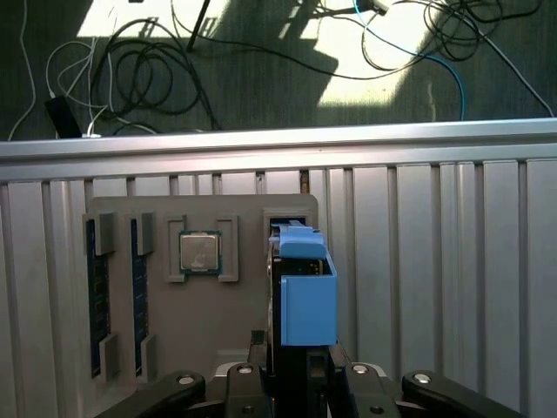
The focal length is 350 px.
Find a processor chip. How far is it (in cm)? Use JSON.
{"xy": [199, 252], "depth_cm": 29.5}
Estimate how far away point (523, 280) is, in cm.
31.5
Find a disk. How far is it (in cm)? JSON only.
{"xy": [307, 292], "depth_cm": 11.6}
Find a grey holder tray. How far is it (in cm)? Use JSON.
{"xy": [218, 322], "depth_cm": 31.0}
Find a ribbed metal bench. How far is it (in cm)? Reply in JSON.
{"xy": [435, 261], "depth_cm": 31.6}
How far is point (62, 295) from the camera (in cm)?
31.9
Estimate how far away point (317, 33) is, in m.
1.126
